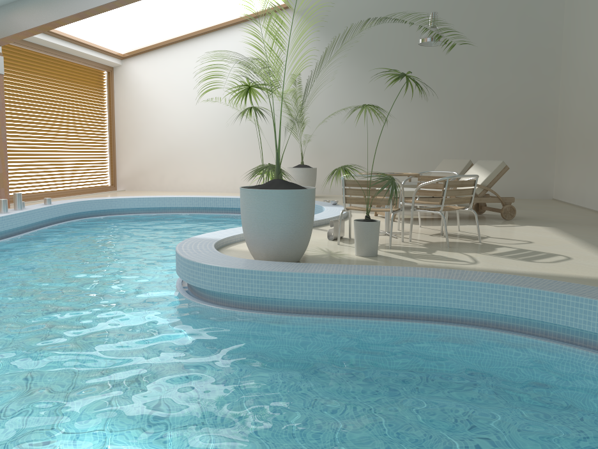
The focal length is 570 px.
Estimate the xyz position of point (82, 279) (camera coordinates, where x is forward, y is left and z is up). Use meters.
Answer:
(5.32, 2.05, -0.52)

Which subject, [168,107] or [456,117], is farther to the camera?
[168,107]

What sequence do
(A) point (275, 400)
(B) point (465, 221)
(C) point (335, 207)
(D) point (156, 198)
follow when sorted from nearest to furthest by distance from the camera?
(A) point (275, 400), (B) point (465, 221), (C) point (335, 207), (D) point (156, 198)

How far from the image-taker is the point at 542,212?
946 cm

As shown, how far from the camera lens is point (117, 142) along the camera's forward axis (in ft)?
45.8

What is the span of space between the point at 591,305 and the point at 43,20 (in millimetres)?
8518

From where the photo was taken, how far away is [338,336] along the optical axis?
147 inches

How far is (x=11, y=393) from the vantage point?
2798mm

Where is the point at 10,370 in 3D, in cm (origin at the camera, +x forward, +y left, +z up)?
(309, 158, -80)

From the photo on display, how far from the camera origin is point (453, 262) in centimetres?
499

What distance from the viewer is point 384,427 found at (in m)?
2.51

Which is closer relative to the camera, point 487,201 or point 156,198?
point 487,201

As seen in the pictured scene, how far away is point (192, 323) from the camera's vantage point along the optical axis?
3996mm

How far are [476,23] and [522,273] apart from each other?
920 centimetres

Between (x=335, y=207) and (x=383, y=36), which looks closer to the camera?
(x=335, y=207)

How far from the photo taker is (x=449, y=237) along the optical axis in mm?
6502

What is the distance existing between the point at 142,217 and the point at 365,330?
7.44 meters

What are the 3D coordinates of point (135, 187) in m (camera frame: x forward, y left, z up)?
(14.02, 4.07, 0.91)

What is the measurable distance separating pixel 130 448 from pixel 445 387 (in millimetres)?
1585

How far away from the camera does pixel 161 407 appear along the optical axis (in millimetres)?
2668

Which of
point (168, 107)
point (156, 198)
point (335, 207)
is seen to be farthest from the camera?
point (168, 107)

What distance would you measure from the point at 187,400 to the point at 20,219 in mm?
6410

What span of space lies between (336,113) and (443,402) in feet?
31.2
